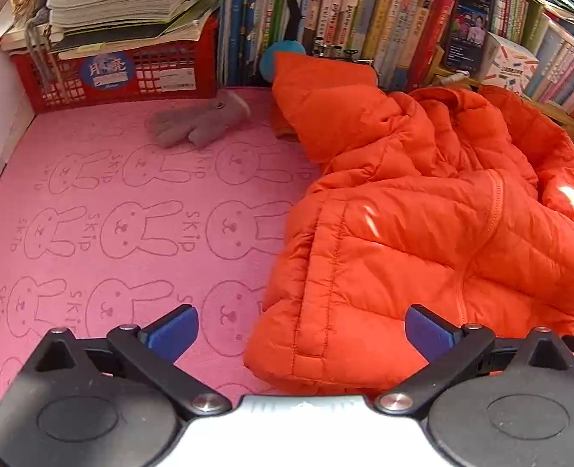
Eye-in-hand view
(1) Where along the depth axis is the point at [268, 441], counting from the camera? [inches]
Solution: 2.0
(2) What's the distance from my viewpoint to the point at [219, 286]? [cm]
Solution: 32.6
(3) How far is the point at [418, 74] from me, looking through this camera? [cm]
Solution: 47.8
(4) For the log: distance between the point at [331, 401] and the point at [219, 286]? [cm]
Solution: 27.6
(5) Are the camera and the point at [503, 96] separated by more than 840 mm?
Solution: No
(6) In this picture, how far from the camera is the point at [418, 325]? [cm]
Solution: 12.2
